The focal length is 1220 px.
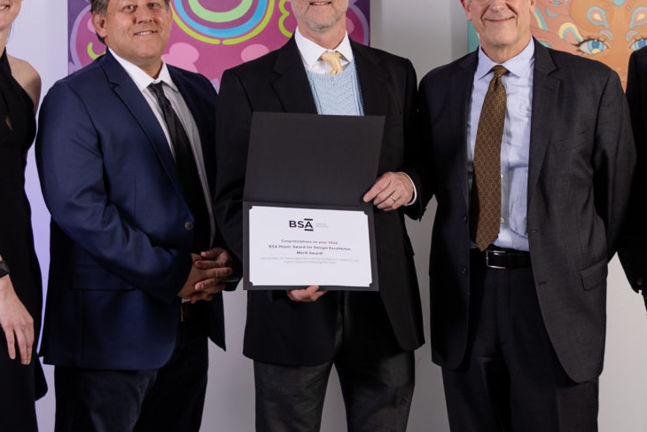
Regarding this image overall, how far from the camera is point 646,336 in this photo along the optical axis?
4.53 metres

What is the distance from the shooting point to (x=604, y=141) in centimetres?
329

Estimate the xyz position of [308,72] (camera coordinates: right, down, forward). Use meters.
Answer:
(-0.04, -0.39, 3.41)

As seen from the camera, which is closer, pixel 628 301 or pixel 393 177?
pixel 393 177

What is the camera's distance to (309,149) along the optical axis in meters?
3.21

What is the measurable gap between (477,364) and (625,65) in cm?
171

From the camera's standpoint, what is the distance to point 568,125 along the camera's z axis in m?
3.25

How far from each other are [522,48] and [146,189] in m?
1.10

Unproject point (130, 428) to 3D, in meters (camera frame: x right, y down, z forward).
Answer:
(-0.53, 0.59, 3.47)

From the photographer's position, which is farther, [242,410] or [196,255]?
[242,410]

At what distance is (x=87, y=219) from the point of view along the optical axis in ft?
10.9

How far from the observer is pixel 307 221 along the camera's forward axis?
3.21 meters

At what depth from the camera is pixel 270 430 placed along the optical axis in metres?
3.35

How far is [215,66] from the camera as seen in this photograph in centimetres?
468

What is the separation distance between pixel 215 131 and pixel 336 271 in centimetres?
57

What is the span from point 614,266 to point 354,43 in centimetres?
171

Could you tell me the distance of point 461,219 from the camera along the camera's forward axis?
331 cm

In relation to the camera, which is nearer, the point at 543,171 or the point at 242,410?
the point at 543,171

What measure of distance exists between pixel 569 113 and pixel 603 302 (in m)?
0.52

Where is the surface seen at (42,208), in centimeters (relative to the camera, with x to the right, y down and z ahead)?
(-104, -2, 476)

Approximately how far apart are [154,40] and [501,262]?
45.4 inches
